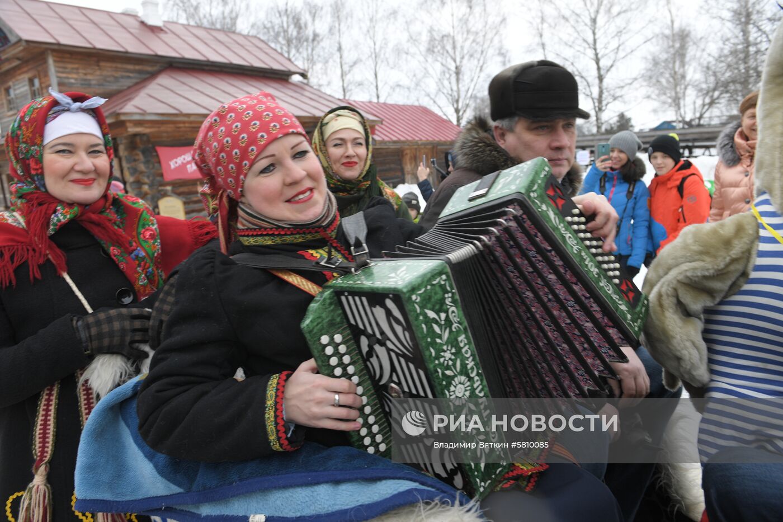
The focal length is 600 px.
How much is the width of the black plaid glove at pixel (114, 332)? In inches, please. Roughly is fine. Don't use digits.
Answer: Four inches.
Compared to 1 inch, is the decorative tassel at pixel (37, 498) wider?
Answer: Yes.
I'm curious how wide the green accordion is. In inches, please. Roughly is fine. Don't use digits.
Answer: Twenty-two inches.
